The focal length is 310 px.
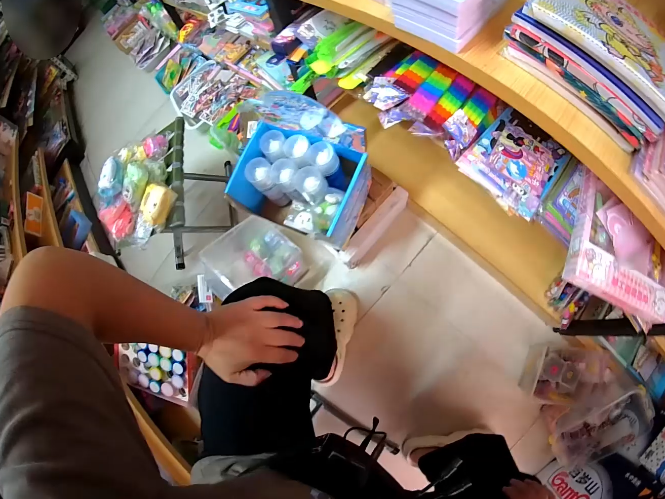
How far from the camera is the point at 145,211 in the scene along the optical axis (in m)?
0.584

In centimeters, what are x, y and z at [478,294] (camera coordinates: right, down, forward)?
(38.7, 12.4, 76.6)

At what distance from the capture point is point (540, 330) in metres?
0.699

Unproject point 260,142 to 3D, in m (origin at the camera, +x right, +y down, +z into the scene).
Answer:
(-0.143, -0.205, 0.572)

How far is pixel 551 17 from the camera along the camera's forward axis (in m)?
0.169

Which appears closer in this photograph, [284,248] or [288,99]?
[288,99]

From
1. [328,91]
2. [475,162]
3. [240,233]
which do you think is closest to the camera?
[475,162]

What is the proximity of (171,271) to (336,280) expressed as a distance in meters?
0.545

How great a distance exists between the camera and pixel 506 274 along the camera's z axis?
73.6 cm

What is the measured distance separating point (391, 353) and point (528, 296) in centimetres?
40.6

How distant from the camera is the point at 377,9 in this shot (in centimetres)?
32.7

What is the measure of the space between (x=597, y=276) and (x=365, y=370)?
0.658 m

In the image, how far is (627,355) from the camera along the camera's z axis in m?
0.545

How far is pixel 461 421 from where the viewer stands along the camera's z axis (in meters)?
0.746

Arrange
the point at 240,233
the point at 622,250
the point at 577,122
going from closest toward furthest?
the point at 577,122, the point at 622,250, the point at 240,233

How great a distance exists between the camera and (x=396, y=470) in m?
0.685

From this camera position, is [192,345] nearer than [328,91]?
Yes

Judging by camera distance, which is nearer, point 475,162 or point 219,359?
point 219,359

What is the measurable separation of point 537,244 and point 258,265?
0.756 m

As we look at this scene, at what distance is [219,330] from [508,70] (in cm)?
45.9

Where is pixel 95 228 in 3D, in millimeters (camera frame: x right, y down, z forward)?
(-973, -76, 990)

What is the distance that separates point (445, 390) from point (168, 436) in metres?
0.849

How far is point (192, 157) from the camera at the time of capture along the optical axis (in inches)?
40.32
